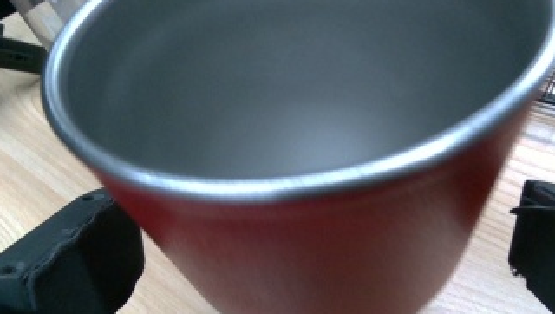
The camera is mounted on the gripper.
What's the range from the camera to the cup @ (x=309, y=160)? Answer in cm. A rough figure will do.

It's roughly 13 centimetres from the lens.

What's the range from the camera to the spot at pixel (x=281, y=113)? Answer in cm. A rough figure will do.

It's roughly 13 centimetres from the lens.

What's the range from the camera to the spot at pixel (x=278, y=19)? Answer in cm. A rough figure will do.

It's roughly 12 centimetres from the lens.

What's the range from the camera to the spot at pixel (x=236, y=6)? Answer in cm. A rough figure will do.

It's roughly 11 centimetres from the lens.

What's the range from the camera to the spot at pixel (x=245, y=139)? Answer in cm. A rough figure will do.

It's roughly 12 centimetres from the lens.

What's the range from the camera to the spot at pixel (x=354, y=137)? Answer in cm. A rough figure will do.

It's roughly 12 centimetres from the lens.

